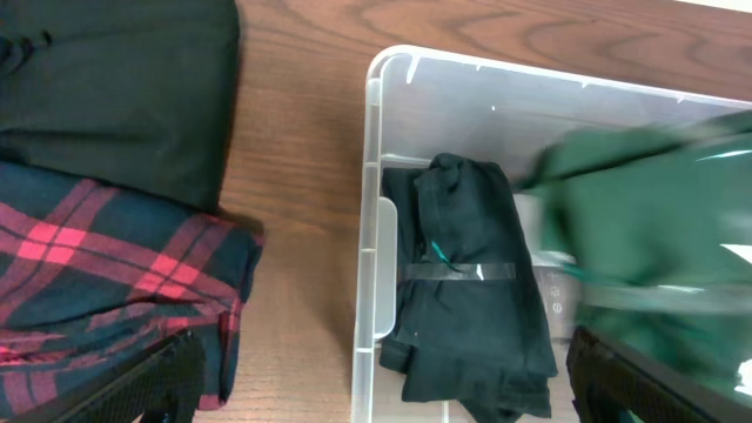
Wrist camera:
### Could you tell me how far to the left or right the black garment near (468,341) is from the fingers, in millimeters?
Right 65 mm

### Checking alignment with the plaid: does the arm go left or right?
Left

### After a 67 mm push forward along its pointing axis, is the end effector still shy of the black garment near (468,341)? (yes/no)
Yes

